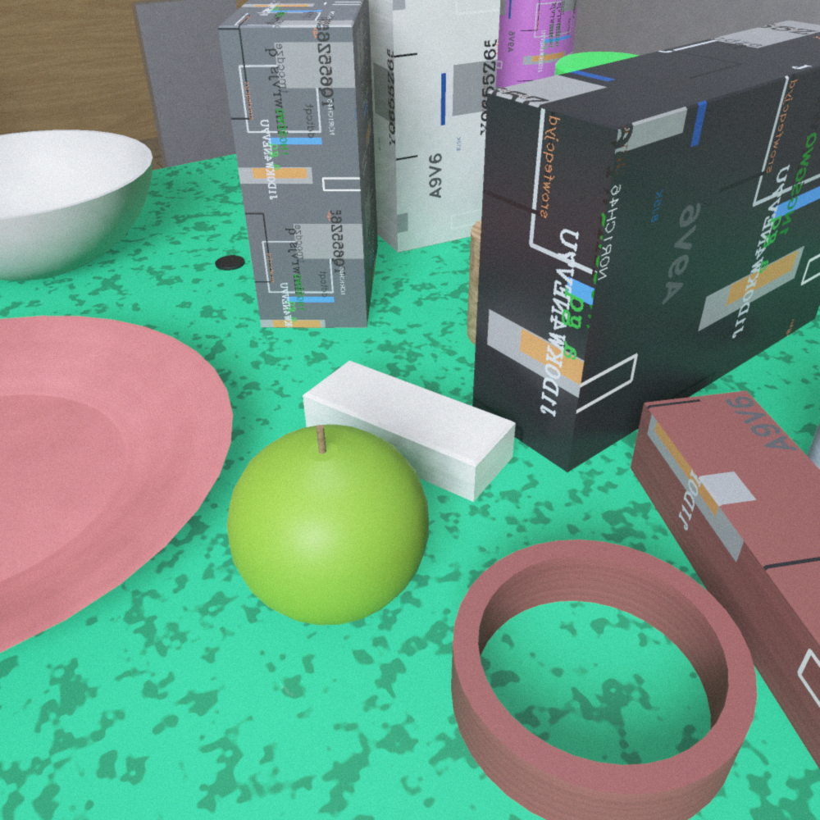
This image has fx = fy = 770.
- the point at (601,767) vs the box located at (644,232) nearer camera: point at (601,767)
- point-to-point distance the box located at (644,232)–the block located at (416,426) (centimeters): 12
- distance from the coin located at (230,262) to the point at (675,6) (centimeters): 319
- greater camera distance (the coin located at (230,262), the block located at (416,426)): coin
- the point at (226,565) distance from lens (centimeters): 30
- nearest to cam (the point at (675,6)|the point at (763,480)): point at (763,480)
